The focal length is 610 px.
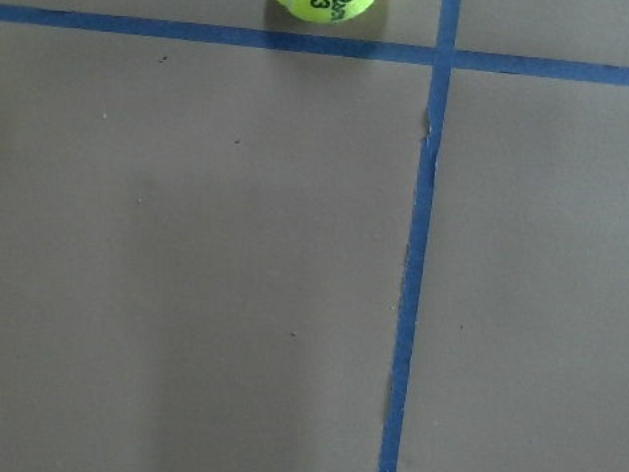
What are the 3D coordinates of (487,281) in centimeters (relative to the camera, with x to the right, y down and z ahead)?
(9.6, 2.5, 34.6)

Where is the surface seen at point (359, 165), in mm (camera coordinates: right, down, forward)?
(26, -40, 349)

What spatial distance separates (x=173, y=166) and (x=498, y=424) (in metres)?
0.236

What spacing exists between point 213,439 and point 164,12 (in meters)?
0.252

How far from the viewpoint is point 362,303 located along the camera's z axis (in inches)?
13.85

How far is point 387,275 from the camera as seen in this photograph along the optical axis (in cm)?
35.0

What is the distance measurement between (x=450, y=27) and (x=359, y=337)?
18.1 cm

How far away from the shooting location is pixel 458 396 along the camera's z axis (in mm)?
349

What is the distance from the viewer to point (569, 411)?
34.5cm

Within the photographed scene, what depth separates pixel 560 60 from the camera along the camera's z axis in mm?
338

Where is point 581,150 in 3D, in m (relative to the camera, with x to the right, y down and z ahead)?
(0.146, -0.047, 0.339)

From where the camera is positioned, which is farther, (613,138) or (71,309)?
(71,309)

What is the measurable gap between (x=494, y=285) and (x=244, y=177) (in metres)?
0.154

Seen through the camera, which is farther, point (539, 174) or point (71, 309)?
point (71, 309)

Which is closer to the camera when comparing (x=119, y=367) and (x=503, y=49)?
(x=503, y=49)

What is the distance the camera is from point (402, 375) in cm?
35.1

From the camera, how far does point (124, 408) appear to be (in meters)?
0.366

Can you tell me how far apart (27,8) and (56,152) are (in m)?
0.088

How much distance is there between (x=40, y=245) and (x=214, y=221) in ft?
0.355

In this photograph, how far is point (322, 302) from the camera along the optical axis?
0.354m

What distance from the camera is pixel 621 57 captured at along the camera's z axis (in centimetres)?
33.5
